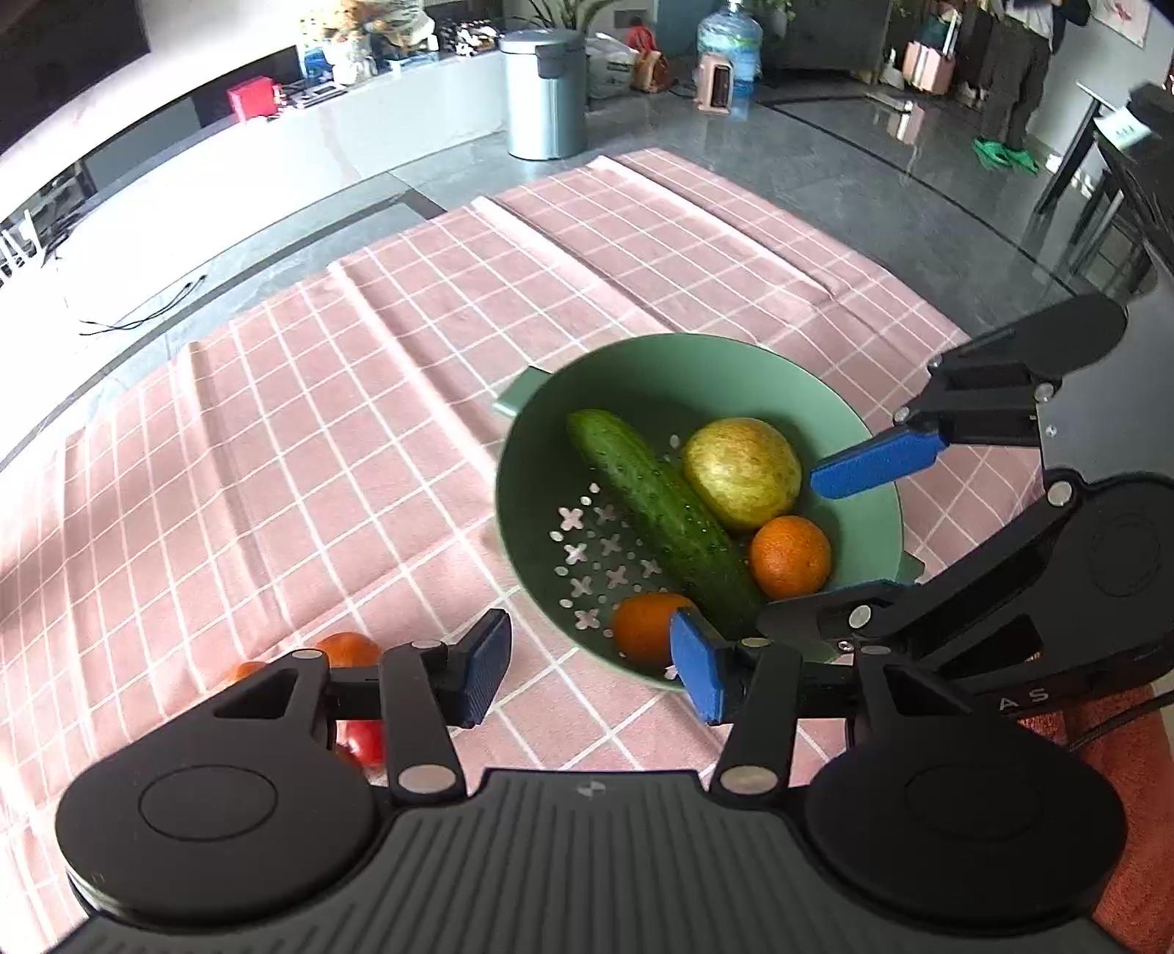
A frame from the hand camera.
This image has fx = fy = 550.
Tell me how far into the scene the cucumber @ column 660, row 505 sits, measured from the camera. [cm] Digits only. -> 27.4
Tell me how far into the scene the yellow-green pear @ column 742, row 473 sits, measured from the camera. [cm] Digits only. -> 27.6
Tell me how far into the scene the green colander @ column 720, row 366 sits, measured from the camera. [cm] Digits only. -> 30.8
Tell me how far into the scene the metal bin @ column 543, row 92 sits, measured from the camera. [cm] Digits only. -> 124.4
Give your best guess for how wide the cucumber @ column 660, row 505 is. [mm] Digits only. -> 36
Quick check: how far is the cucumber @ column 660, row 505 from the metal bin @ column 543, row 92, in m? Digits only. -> 1.498
